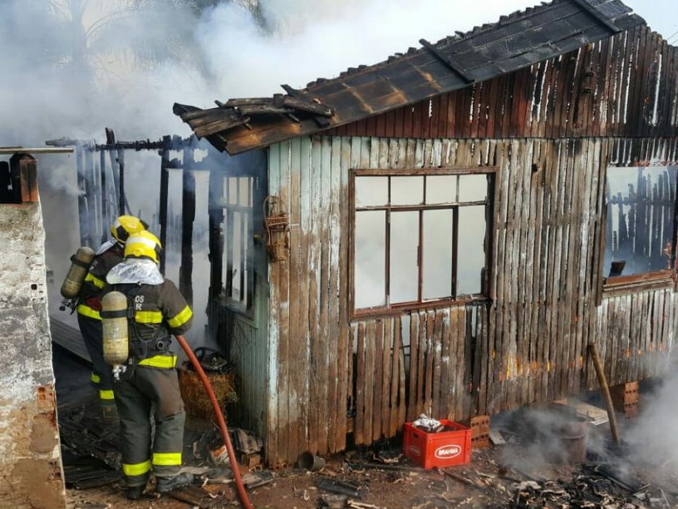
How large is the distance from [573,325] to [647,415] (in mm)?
2182

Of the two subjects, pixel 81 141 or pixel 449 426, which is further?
pixel 81 141

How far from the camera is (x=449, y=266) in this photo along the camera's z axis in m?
8.36

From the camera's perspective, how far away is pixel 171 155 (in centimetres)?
943

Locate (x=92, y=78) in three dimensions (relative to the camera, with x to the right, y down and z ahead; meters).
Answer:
(-8.14, -5.81, 21.31)

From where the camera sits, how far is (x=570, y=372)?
892 centimetres

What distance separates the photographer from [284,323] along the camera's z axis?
6.58m

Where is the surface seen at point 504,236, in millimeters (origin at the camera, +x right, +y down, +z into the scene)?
(2070, -223, 7955)

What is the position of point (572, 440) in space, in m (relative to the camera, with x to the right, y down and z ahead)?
(2.83, 2.25, 7.70)

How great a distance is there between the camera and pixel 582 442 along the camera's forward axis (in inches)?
305

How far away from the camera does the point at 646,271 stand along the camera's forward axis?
32.9 ft

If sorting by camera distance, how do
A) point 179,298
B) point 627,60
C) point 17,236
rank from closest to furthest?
point 17,236 → point 179,298 → point 627,60

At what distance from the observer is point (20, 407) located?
5.09m

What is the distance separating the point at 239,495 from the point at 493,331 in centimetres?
381

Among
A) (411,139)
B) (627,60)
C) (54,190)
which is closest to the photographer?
(411,139)

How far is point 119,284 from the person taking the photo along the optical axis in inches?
231

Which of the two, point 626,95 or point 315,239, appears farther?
point 626,95

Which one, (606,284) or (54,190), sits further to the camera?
(54,190)

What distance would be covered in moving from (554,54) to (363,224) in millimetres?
2999

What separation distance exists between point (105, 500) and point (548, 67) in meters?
6.91

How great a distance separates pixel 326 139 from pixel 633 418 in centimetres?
654

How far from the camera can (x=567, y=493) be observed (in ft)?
22.2

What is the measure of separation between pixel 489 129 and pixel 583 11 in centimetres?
208
